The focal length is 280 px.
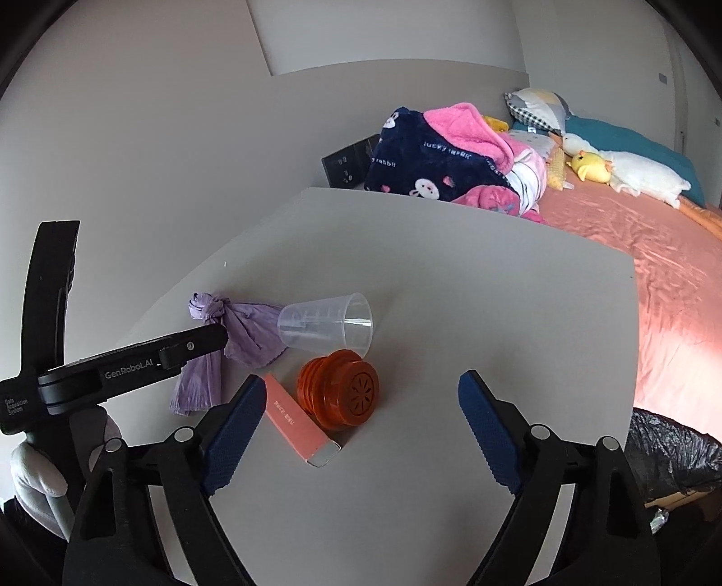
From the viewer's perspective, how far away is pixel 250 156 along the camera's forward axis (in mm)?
358

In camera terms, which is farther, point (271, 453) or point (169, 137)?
point (169, 137)

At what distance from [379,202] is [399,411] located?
27.6 centimetres

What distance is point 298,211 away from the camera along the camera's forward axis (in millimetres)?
392

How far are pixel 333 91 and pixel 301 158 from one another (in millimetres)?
157

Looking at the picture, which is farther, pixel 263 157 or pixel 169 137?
pixel 263 157

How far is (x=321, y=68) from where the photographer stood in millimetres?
367

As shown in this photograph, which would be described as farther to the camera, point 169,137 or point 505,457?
point 169,137

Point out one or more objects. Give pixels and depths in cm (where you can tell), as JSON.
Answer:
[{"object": "pink flat box", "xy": [298, 424], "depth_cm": 13.9}, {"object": "pink sheet", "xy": [641, 253]}, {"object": "black-lined bin", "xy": [673, 455]}, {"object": "orange cap", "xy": [341, 388], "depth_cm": 12.9}, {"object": "pale grey table", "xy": [451, 280], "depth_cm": 21.8}]

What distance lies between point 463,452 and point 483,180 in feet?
1.33

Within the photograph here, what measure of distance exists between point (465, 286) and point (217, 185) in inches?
14.01

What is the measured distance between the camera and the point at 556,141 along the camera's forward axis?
1.00 m

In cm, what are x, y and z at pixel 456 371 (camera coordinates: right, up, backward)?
(5.9, -4.2, -16.2)

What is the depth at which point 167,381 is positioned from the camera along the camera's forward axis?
0.21 metres

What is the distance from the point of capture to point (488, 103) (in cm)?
93.7

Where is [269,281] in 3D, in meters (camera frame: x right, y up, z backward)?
(-0.095, 0.022, -0.277)

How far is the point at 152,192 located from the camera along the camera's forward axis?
26.7cm

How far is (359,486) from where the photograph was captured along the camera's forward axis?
0.413 feet
